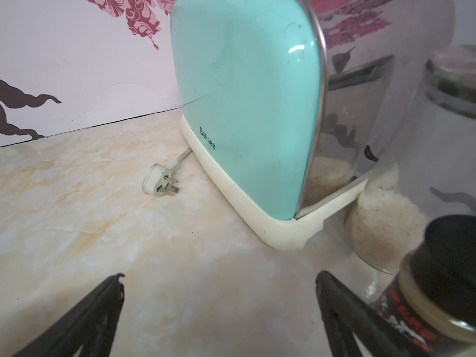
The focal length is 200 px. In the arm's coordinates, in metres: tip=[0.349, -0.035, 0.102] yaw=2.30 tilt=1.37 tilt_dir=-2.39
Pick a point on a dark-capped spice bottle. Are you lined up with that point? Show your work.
Dark-capped spice bottle: at (450, 278)
Where the gripper would land, going straight down: (231, 344)
Gap right in the picture ≈ 0.099 m
Gap up in the picture ≈ -0.002 m
Picture right, in the arm's axes = (cos(yaw), sin(yaw)) = (cos(2.30), sin(2.30)) = (-0.666, 0.746)
Picture up, in the arm's axes = (-sin(yaw), cos(yaw)) = (-0.746, -0.666)
Move = gap right * picture right + gap up * picture up = 0.099 * (-0.666, 0.746) + (-0.002) * (-0.746, -0.666) = (-0.064, 0.075) m
New position = tip + move = (0.349, -0.035) + (-0.064, 0.075) = (0.285, 0.040) m
Distance to move = sqrt((-0.064)^2 + 0.075^2) = 0.099 m
Lined up (within 0.02 m)? 0.099 >= 0.02, so no
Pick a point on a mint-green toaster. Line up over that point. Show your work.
Mint-green toaster: at (246, 108)
Where the gripper would land, going straight down: (231, 344)
Gap right in the picture ≈ 0.024 m
Gap up in the picture ≈ 0.109 m
Picture right, in the arm's axes = (cos(yaw), sin(yaw)) = (cos(2.30), sin(2.30)) = (-0.666, 0.746)
Picture up, in the arm's axes = (-sin(yaw), cos(yaw)) = (-0.746, -0.666)
Move = gap right * picture right + gap up * picture up = 0.024 * (-0.666, 0.746) + 0.109 * (-0.746, -0.666) = (-0.097, -0.055) m
New position = tip + move = (0.349, -0.035) + (-0.097, -0.055) = (0.252, -0.090) m
Distance to move = sqrt((-0.097)^2 + (-0.055)^2) = 0.112 m
Lined up before the move (within 0.02 m)? 0.112 >= 0.02, so no
